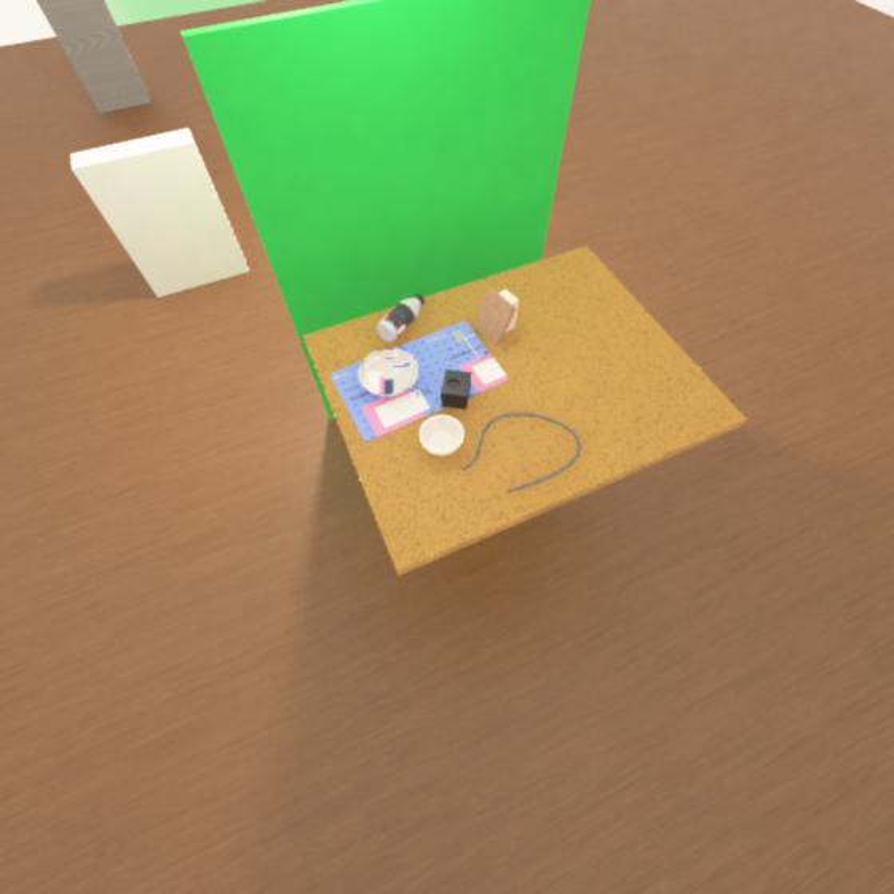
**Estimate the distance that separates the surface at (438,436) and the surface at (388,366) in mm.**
216

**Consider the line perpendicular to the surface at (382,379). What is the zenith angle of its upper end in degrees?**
0

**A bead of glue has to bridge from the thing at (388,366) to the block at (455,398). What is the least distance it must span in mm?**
59

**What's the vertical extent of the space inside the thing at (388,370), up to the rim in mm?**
23

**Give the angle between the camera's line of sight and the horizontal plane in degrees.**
59

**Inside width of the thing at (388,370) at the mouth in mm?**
123

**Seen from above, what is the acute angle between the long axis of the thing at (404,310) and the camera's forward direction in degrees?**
36

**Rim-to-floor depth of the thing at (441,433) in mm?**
31

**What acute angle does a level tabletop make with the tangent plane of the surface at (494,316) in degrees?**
67

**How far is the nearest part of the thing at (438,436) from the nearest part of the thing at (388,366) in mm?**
93

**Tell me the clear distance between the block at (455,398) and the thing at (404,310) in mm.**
162

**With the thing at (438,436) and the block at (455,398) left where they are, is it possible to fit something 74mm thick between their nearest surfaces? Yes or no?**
No

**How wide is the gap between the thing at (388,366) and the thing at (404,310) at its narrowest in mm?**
36

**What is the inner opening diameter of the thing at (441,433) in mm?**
79

